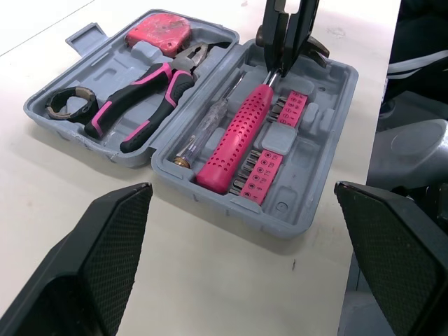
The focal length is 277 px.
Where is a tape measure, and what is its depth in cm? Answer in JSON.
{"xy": [162, 27], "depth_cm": 30.2}
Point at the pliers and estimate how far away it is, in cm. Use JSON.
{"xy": [131, 95], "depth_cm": 24.6}
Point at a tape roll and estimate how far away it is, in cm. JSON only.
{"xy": [56, 106], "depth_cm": 24.2}
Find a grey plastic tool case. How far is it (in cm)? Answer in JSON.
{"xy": [308, 203], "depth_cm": 18.2}
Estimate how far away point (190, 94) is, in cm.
24.3
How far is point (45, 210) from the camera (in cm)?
19.5
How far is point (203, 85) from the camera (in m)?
0.252
